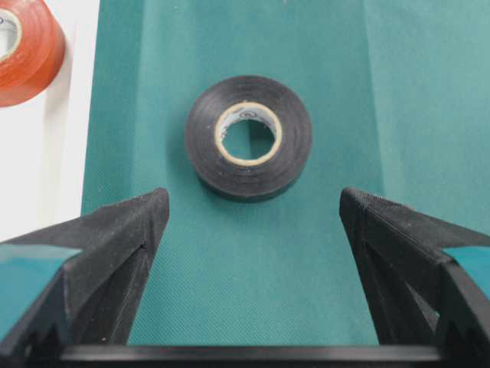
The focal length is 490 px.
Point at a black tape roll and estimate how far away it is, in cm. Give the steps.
Pixel: (243, 97)
Endpoints: (186, 138), (311, 138)
Apparent span = 311 − 186 = 125 px
Actual span ≈ 6.8 cm
Distance from the camera = focal length × actual span / apparent span = 490 × 6.8 / 125 = 26.7 cm
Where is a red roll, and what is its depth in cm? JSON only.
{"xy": [31, 64], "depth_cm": 27.8}
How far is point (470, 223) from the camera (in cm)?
26.8
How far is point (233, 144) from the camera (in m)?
0.284
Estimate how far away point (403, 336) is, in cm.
12.0
